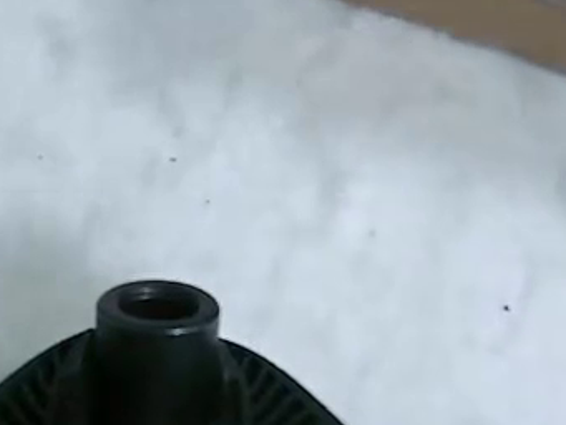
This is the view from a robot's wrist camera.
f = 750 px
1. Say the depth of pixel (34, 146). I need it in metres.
0.14 m
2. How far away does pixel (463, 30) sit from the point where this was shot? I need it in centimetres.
17 cm
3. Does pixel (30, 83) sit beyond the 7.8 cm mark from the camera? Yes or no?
yes
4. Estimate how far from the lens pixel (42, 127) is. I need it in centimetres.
14 cm
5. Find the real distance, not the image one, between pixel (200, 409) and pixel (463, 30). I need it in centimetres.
10 cm
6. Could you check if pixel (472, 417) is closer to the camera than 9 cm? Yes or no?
no
